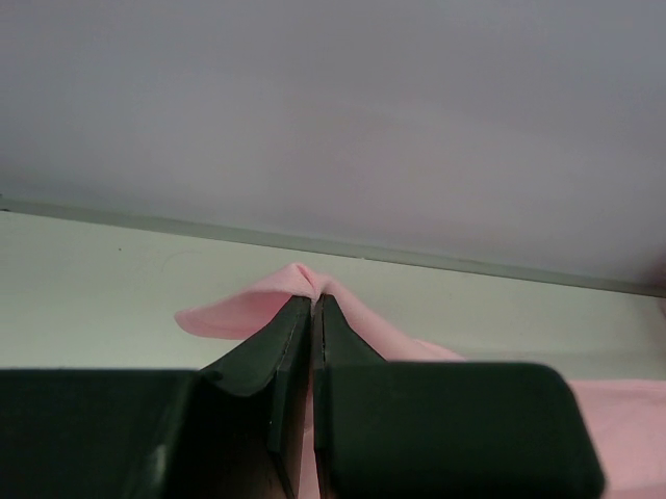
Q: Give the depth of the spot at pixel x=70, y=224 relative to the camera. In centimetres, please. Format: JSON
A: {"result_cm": 46}
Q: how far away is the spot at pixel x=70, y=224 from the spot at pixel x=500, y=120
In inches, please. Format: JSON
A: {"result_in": 19}
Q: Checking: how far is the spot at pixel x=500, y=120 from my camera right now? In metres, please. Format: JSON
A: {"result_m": 0.42}
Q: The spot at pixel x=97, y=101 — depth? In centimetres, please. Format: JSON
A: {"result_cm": 39}
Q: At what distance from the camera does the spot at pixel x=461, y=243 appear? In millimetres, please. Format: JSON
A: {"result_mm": 578}
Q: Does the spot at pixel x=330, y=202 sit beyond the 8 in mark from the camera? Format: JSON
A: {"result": true}
